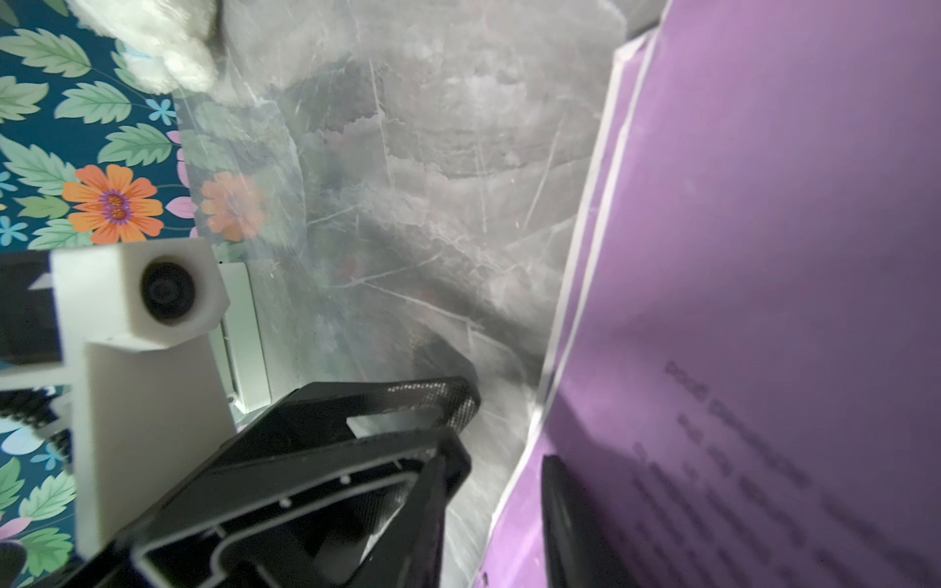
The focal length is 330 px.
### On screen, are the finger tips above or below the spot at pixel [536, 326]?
below

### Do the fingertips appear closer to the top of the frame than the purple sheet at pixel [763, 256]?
no

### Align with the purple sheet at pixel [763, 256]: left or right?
right

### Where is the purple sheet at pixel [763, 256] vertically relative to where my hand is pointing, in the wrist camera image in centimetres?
up by 6.3

